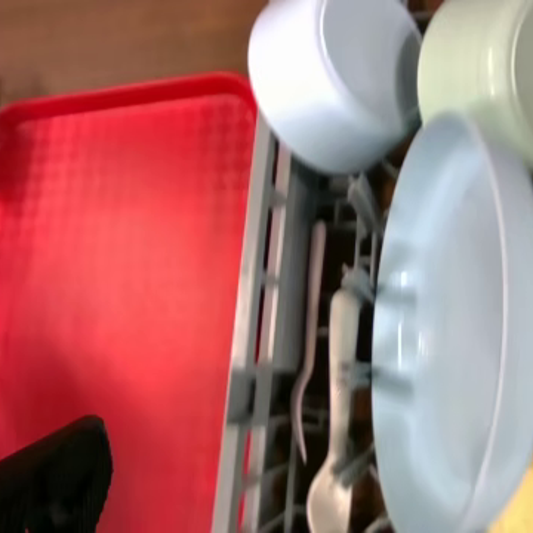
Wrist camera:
<question>Tell me how far into the scene the plate at <467, 310> sits, measured from the camera.</question>
<answer>24 cm</answer>
<question>is the plate at <467, 310> on the gripper's right side</question>
<answer>yes</answer>
